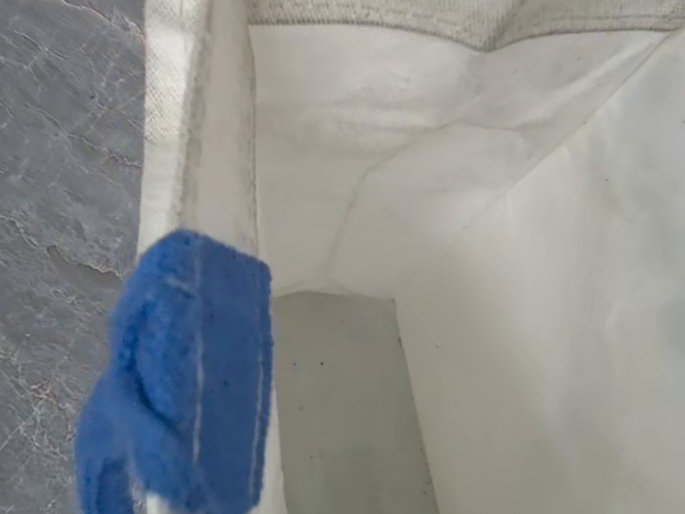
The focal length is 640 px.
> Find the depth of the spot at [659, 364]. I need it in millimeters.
193mm
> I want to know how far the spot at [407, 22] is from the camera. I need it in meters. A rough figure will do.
0.15m
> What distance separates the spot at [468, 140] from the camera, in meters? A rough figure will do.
0.21m
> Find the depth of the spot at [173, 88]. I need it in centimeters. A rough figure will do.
10cm
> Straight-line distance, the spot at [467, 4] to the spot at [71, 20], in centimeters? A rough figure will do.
29cm
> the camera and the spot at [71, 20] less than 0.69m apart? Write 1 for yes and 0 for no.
1
